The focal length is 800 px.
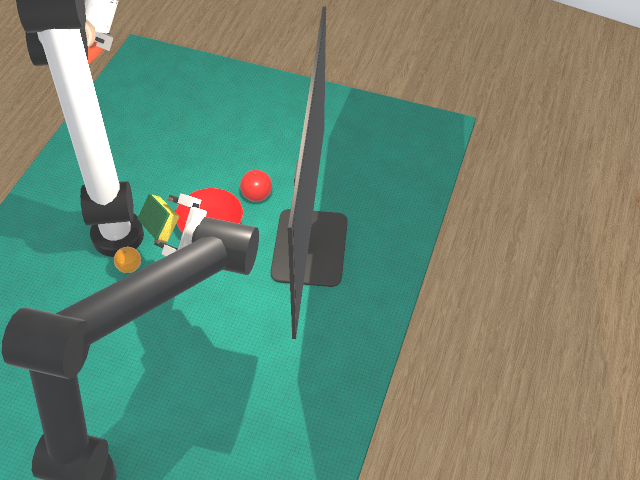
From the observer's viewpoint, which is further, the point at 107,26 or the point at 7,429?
the point at 107,26

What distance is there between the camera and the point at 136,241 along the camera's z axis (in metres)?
1.93

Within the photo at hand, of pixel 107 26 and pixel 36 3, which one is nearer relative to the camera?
pixel 36 3

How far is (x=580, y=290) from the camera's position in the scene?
2735 millimetres

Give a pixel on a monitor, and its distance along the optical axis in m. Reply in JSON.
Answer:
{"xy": [324, 223], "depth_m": 1.986}

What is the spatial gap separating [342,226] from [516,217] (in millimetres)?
1153

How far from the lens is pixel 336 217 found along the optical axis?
78.64 inches

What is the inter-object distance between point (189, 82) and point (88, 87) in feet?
2.37

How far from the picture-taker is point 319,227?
1.98 m

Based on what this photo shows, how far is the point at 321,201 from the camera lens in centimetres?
204.1

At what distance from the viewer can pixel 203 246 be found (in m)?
1.53

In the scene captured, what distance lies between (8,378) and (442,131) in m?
1.26

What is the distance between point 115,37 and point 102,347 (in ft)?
6.91

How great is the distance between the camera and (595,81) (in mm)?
3366

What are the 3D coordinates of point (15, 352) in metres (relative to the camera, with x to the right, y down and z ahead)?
(-0.486, 0.180, 1.282)

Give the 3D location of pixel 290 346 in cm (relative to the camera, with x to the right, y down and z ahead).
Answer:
(-6.6, 23.7, 178.9)

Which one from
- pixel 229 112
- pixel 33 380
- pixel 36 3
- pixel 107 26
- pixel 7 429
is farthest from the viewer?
pixel 229 112

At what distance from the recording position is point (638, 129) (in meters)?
3.20
